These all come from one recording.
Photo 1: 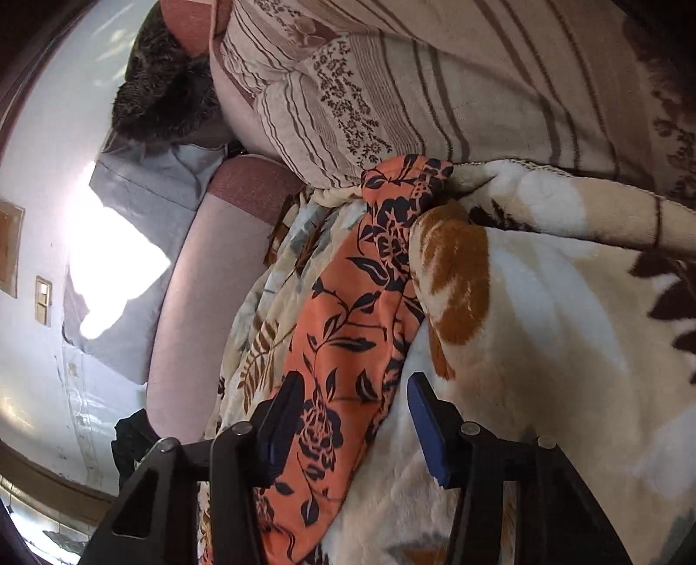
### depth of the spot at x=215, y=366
Roughly 0.472 m

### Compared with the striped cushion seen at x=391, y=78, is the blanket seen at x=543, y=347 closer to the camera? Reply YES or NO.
YES

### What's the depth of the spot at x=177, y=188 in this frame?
Roughly 0.438 m

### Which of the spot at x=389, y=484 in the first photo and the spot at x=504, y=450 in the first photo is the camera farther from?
The spot at x=389, y=484 in the first photo

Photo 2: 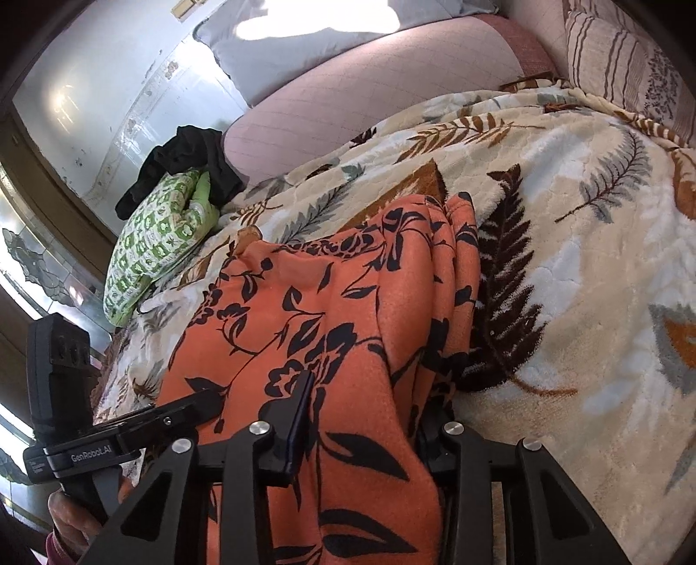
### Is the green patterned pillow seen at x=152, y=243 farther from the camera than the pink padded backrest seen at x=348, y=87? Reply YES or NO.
YES

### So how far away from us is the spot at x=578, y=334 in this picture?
Roughly 0.106 m

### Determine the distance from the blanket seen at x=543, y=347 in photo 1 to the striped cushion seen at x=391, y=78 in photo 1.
Roughly 0.189 m

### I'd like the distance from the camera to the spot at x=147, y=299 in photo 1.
Roughly 0.490 m

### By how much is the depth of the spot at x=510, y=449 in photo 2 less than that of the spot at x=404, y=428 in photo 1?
0.098 m

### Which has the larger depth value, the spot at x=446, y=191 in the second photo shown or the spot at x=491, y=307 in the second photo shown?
The spot at x=446, y=191 in the second photo shown

